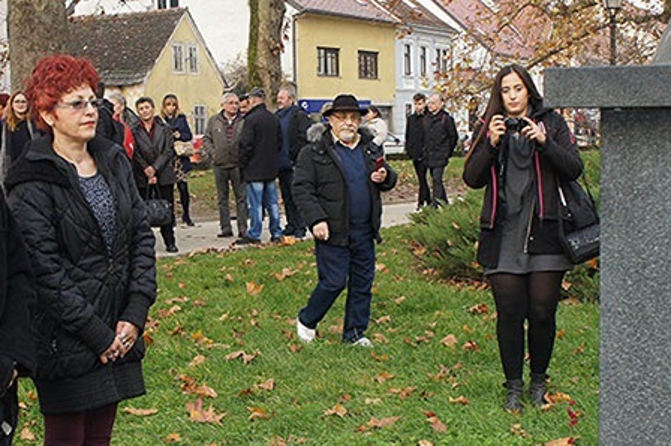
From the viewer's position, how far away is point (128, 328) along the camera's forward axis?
5.11 m

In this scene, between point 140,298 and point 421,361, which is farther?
point 421,361

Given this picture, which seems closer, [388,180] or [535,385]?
[535,385]

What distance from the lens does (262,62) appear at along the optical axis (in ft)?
66.6

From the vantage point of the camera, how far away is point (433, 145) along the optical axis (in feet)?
68.5

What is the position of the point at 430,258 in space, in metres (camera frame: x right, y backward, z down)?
(1.04, -13.75, 0.39)

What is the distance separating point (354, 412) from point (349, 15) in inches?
2217

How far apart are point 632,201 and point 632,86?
331mm

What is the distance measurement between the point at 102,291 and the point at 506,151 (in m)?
3.10

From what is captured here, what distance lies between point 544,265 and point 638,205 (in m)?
3.91

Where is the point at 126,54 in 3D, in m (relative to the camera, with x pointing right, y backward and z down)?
(-8.97, -54.52, -7.22)

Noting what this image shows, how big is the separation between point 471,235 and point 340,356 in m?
4.16

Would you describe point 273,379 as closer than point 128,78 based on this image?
Yes

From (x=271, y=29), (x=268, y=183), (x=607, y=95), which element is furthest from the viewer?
(x=271, y=29)

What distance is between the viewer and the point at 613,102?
10.8 ft

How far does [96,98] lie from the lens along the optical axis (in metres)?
5.12

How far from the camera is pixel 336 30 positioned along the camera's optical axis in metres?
62.9

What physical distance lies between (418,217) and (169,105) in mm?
6184

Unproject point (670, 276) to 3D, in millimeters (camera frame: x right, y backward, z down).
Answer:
(901, -3359, 143)

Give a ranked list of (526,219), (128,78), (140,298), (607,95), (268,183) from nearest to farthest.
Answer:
(607,95) < (140,298) < (526,219) < (268,183) < (128,78)

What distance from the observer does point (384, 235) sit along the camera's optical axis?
54.9ft

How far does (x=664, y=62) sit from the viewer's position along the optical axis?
3538 mm

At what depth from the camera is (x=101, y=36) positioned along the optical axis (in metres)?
56.3
